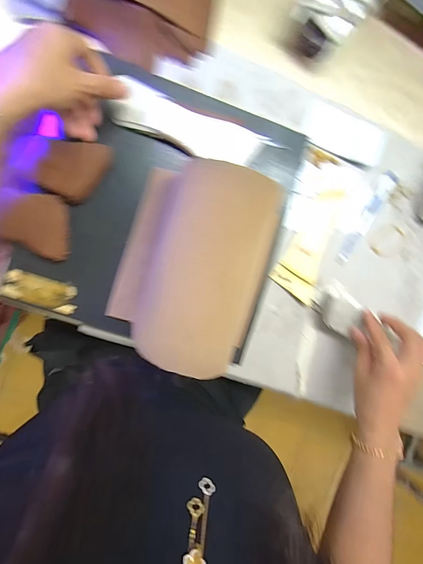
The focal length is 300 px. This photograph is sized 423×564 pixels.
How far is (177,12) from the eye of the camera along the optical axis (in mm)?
345

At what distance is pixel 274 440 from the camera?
1.277 m

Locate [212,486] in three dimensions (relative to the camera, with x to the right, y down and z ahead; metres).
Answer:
(0.000, 0.142, 0.208)

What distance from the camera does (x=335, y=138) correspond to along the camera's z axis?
1.283 ft

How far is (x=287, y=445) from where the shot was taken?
1.267 m

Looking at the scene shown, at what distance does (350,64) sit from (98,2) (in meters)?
0.303

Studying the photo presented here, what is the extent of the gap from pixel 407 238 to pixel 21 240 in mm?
489

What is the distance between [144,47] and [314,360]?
0.458 meters

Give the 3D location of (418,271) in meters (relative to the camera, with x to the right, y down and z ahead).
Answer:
(0.293, -0.015, 0.427)

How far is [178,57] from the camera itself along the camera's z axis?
0.364 metres

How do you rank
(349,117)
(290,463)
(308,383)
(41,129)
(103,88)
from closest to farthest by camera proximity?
(103,88), (41,129), (349,117), (308,383), (290,463)

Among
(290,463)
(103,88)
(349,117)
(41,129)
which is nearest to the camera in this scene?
(103,88)

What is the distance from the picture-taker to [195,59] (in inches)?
14.54

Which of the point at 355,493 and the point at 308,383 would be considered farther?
the point at 308,383

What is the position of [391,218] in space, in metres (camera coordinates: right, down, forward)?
(0.253, -0.089, 0.422)

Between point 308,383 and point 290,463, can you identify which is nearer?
point 308,383

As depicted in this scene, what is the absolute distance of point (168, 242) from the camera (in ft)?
0.992

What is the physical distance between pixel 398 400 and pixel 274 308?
176 mm

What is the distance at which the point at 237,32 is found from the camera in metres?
0.368

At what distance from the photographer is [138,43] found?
35.3 cm

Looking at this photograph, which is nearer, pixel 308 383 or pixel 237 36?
pixel 237 36

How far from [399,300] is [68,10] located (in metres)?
0.540

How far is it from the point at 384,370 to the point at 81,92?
1.412 feet
